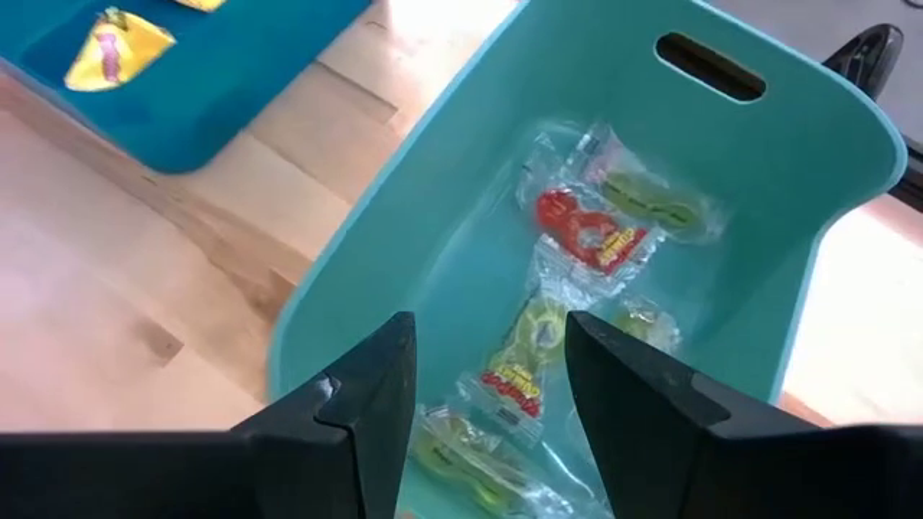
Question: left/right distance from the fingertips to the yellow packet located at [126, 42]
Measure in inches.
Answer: I'd say 6.3 in left.

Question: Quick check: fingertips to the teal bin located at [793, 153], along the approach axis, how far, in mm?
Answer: Still 96 mm.

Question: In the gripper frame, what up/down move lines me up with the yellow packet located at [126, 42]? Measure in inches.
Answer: You'd move 2.9 in up.

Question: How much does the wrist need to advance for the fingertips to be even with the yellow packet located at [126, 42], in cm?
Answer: Still 13.1 cm.

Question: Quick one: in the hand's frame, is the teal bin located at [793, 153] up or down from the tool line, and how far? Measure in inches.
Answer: It's 1.1 in up.

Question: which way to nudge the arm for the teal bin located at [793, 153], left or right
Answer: From what I can see, right.

